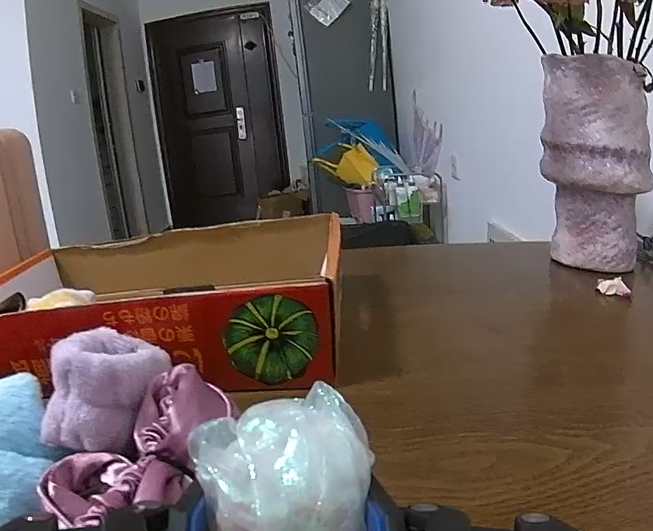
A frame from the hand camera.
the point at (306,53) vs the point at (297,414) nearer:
point at (297,414)
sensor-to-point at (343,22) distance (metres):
2.79
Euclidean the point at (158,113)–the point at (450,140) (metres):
3.47
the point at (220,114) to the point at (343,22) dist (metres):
2.08
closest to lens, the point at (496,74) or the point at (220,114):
point at (496,74)
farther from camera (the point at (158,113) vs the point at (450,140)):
point at (158,113)
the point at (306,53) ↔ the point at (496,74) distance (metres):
1.78
